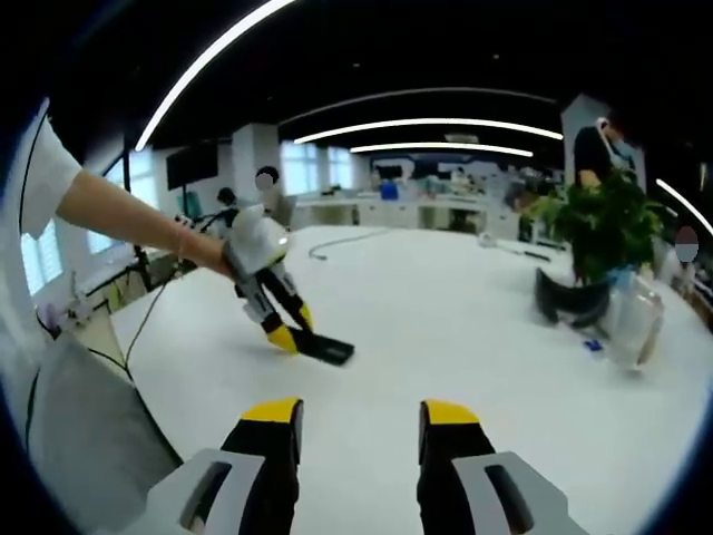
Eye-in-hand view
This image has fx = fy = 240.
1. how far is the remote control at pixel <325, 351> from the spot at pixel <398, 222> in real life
102.0 inches.
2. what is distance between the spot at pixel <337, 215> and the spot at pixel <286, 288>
124.1 inches.
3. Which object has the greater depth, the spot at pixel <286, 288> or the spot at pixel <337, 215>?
The spot at pixel <337, 215>.
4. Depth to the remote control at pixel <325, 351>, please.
12.7 inches.
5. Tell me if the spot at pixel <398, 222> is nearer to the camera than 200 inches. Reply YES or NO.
YES.
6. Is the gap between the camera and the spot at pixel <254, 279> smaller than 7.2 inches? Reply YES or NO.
NO.
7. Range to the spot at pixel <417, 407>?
9.2 inches.
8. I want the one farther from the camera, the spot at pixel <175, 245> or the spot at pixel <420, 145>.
The spot at pixel <420, 145>.
